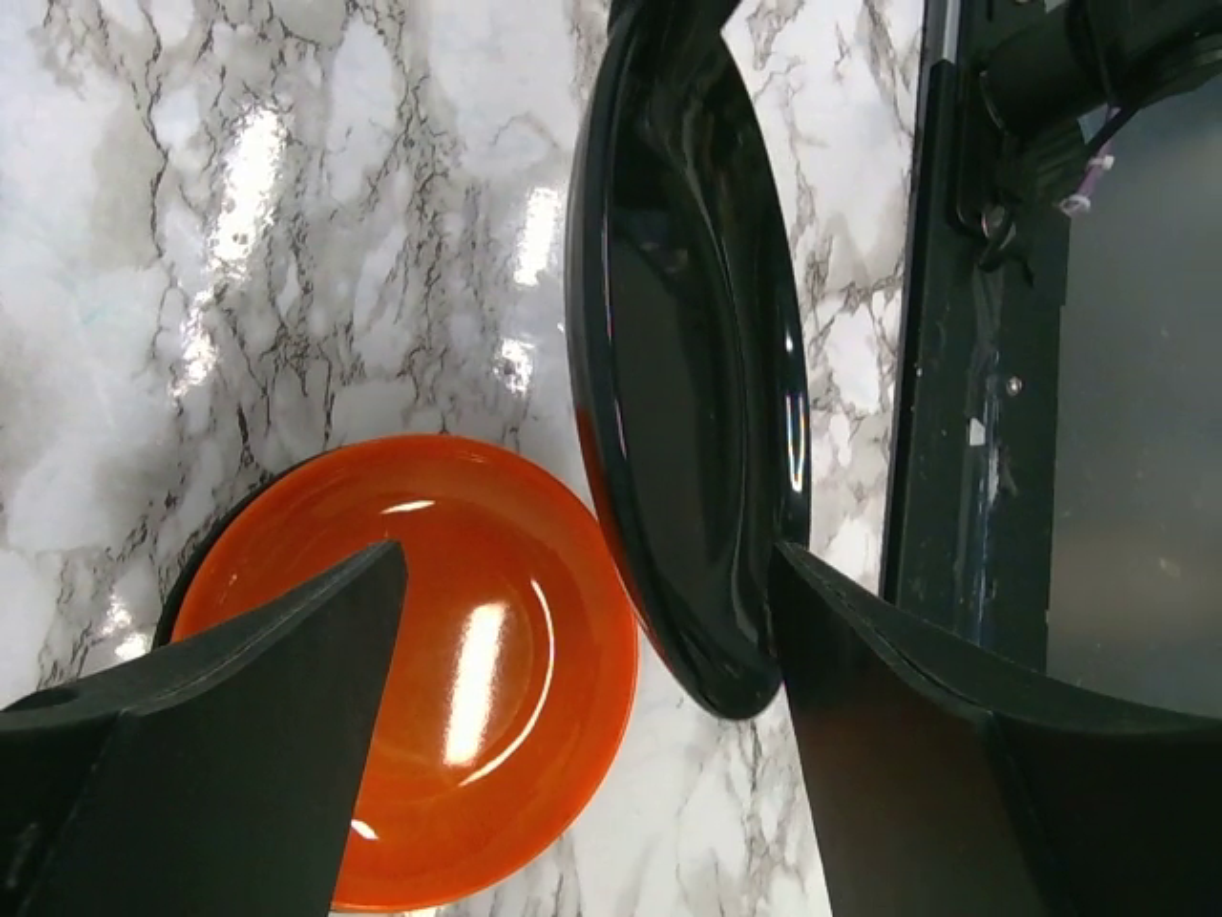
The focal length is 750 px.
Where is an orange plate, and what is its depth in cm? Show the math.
Position in the image: (506, 702)
Edge pixels: (312, 462), (546, 845)
Size in the image = sqrt((546 - 312)^2 + (845 - 462)^2) = 449 px
Physical size: about 14.9 cm
Distance from the camera = focal length * physical size / size in the image = 750 * 14.9 / 449 = 24.9 cm
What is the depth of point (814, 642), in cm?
11.8
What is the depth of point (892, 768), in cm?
8.5
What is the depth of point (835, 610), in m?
0.107
